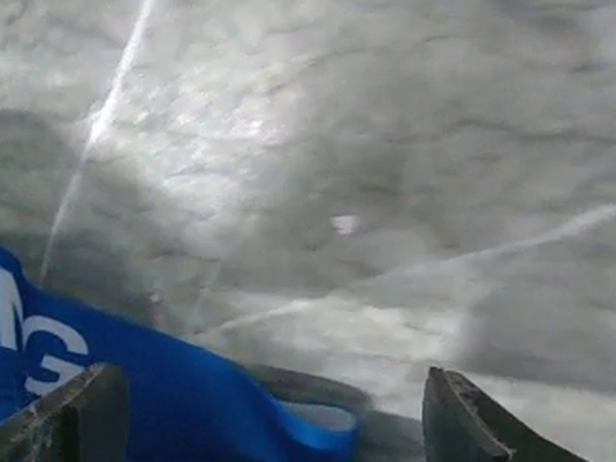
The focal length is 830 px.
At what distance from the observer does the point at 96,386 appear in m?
0.136

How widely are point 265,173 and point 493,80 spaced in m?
0.044

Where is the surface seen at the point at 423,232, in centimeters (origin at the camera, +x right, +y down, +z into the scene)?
(2.0, 0.1, 14.6)

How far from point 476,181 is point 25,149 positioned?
0.295 feet

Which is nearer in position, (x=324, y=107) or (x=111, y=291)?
(x=324, y=107)

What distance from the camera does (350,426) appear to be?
0.562 ft

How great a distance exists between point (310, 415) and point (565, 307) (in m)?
0.059

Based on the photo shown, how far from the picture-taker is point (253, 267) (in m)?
0.162

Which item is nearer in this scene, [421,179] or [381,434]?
[421,179]

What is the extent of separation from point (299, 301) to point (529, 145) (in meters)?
0.055

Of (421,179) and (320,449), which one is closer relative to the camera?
(421,179)

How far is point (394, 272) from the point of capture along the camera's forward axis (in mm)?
152

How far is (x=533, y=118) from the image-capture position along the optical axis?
0.429ft

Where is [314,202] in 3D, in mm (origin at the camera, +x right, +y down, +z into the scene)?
(1, -5, 151)

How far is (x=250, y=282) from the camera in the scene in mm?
164

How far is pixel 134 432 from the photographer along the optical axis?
0.172 m

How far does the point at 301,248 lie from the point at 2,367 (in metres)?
0.059

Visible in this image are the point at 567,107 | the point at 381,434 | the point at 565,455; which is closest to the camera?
the point at 565,455

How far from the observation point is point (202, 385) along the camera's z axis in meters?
0.171

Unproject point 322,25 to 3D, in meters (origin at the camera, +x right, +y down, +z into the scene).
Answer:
(0.002, -0.033, 0.135)

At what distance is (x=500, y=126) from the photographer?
13.3 cm

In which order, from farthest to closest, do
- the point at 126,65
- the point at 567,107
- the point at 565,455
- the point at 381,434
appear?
the point at 381,434, the point at 126,65, the point at 567,107, the point at 565,455

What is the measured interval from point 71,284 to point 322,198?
65 mm
